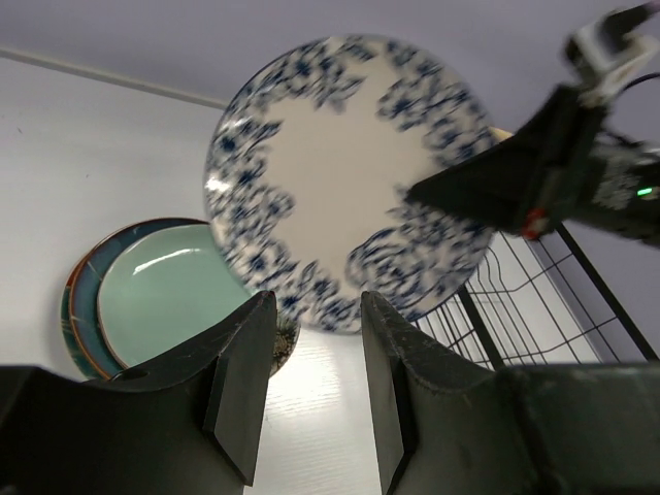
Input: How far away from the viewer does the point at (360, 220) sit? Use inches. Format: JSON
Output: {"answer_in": 12.3}
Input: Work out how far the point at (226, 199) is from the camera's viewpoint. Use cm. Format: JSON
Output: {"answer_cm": 29.8}
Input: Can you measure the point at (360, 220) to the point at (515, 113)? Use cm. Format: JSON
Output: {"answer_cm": 78.5}
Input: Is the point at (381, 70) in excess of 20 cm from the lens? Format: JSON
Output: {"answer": true}
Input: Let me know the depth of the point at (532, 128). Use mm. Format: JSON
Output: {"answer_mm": 262}
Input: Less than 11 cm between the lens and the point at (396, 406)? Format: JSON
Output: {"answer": true}
